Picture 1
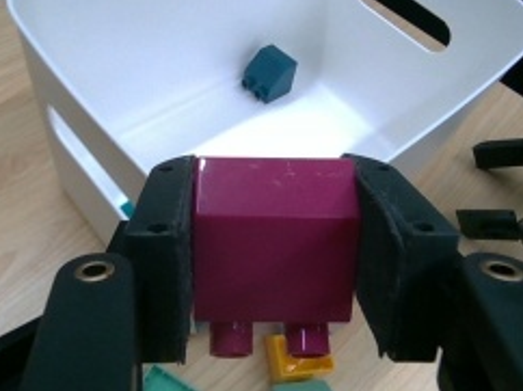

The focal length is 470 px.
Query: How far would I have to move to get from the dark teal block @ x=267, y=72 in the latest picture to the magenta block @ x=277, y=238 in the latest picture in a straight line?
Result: 31.1 centimeters
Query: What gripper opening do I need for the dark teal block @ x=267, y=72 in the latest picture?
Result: 4.2 centimeters
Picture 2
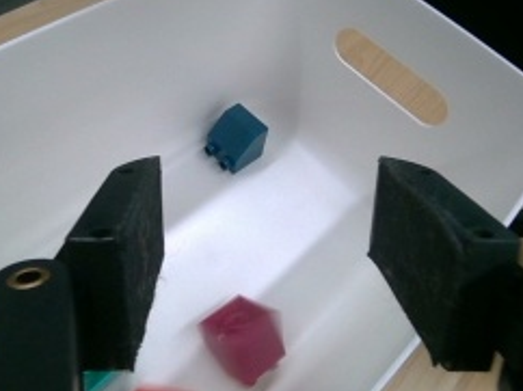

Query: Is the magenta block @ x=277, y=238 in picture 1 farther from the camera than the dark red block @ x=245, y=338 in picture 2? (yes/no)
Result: no
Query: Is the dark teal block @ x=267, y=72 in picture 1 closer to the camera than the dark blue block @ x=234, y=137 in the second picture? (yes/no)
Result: no
